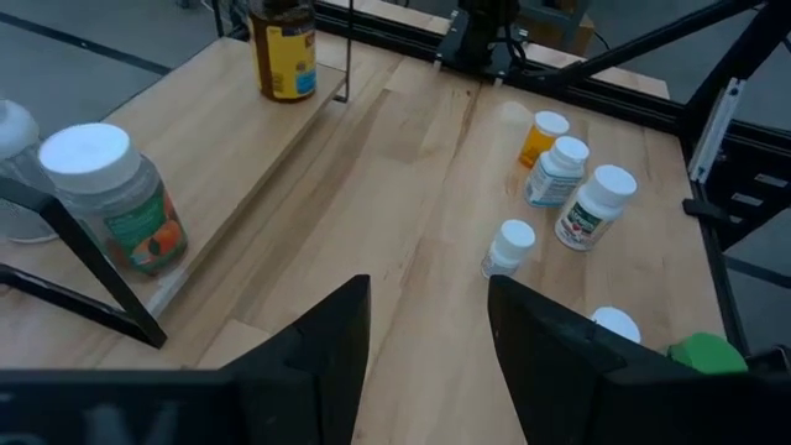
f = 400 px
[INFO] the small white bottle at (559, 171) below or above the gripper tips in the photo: Above.
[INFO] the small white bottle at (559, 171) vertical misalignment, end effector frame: 1.7 inches down.
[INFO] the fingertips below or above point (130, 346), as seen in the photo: Above.
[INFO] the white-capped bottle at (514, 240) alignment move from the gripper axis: 3.9 inches right, then 3.4 inches down.
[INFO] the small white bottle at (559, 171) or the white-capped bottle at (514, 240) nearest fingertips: The white-capped bottle.
